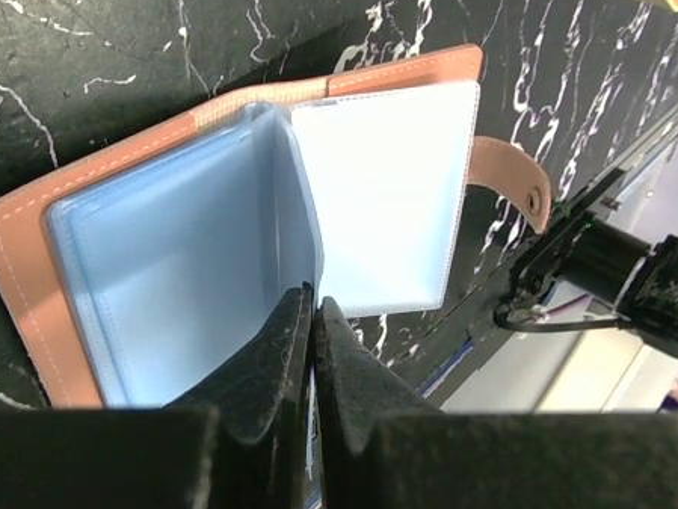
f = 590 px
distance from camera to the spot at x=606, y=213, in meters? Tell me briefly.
The distance from the camera to the spot at x=606, y=213 is 0.587 m.
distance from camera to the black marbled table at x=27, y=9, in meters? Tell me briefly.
The distance from the camera to the black marbled table at x=27, y=9 is 0.112 m.
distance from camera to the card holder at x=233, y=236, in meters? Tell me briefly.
The distance from the camera to the card holder at x=233, y=236 is 0.176 m.
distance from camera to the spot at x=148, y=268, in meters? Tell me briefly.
The distance from the camera to the spot at x=148, y=268 is 0.160 m.
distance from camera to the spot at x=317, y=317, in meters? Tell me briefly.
The distance from the camera to the spot at x=317, y=317 is 0.125 m.
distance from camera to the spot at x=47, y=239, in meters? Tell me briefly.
The distance from the camera to the spot at x=47, y=239 is 0.135 m.
